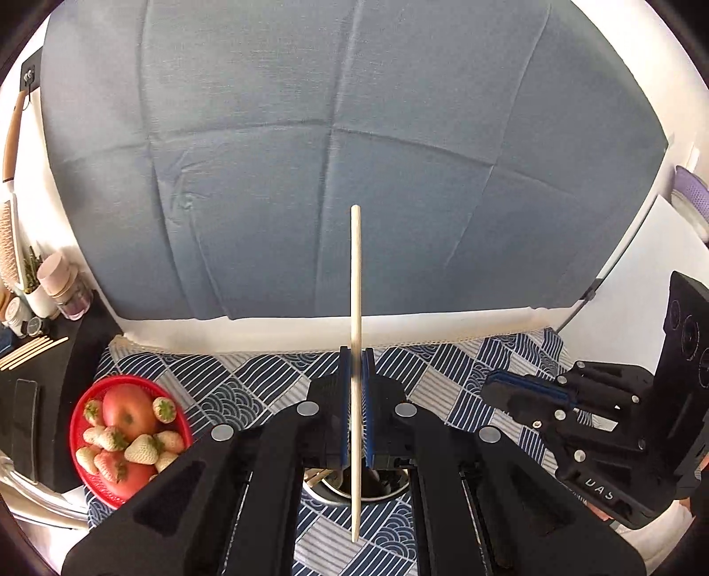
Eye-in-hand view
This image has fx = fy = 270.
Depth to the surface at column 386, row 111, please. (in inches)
9.0 in.
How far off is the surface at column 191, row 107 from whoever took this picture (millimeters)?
184 mm.
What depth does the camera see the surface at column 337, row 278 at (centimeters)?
39.4 cm.
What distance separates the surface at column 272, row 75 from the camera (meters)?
0.183 m.
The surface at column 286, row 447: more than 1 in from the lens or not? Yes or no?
Yes.
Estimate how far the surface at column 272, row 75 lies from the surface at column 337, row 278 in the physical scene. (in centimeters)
27.9 cm.
